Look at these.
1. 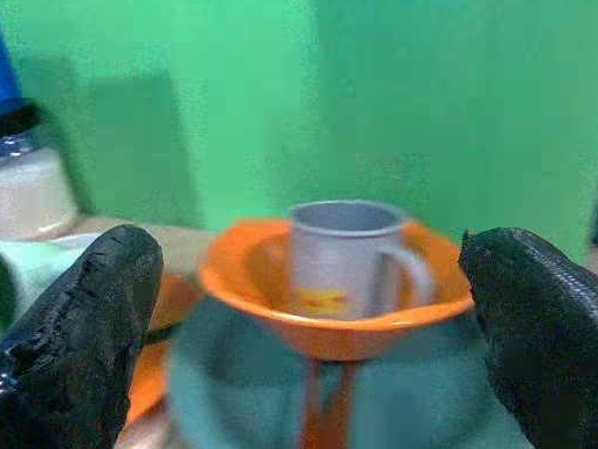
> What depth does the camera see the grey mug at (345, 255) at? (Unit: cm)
27
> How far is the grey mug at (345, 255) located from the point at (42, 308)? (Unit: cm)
21
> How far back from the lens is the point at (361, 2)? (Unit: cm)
34
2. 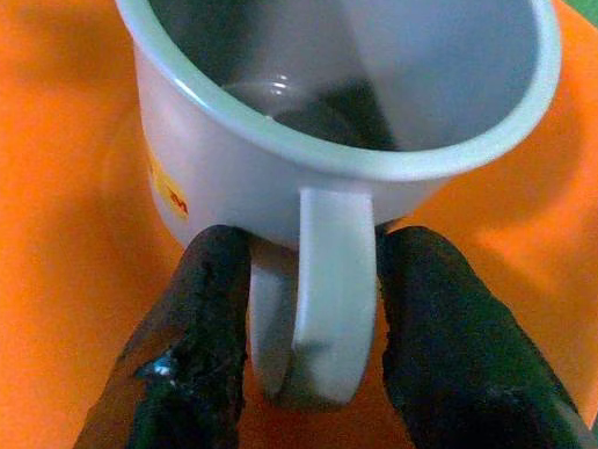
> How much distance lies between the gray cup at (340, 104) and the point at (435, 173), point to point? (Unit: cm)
8
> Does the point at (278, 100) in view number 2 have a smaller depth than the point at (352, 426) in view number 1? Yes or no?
Yes
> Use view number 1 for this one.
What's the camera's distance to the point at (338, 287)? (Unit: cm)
28
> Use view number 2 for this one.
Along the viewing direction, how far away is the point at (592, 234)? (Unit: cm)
14
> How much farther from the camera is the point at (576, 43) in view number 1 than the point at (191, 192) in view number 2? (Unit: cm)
20
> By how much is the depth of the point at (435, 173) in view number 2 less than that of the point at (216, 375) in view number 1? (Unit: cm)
22
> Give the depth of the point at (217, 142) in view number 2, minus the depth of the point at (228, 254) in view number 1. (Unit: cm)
-26
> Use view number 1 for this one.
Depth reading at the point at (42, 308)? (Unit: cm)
7
